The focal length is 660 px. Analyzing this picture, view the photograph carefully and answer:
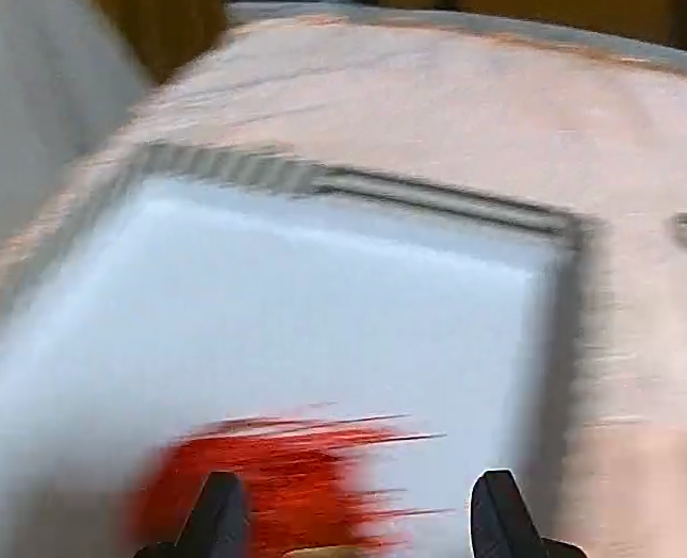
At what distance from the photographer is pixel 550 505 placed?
7.55 inches

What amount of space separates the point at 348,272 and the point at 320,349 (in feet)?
0.16

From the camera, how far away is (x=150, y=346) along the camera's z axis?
0.849 feet

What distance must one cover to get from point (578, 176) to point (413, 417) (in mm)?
207

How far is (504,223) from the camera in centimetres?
28.2

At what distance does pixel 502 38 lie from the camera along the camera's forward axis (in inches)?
21.39

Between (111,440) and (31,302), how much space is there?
0.255ft

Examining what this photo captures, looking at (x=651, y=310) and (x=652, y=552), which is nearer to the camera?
(x=652, y=552)

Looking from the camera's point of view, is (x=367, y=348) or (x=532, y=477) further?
(x=367, y=348)

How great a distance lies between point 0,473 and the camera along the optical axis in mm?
209

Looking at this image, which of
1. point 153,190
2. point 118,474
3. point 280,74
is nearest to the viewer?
point 118,474

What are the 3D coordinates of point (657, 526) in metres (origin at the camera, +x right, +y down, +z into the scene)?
(0.107, 0.083, 0.192)

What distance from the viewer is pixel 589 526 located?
0.638ft

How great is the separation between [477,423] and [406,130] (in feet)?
0.75

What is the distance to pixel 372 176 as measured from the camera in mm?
297

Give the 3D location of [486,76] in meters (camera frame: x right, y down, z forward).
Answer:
(0.108, -0.156, 0.477)

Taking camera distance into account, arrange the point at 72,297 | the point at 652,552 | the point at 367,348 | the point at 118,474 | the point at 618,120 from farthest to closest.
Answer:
the point at 618,120, the point at 72,297, the point at 367,348, the point at 118,474, the point at 652,552

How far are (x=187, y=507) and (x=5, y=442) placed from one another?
0.295 ft

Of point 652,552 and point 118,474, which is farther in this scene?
point 118,474

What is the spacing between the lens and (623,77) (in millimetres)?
491

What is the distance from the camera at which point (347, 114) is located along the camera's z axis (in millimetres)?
422

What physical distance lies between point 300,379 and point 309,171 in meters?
0.11

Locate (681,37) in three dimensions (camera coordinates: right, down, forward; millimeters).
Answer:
(505, -373, 850)
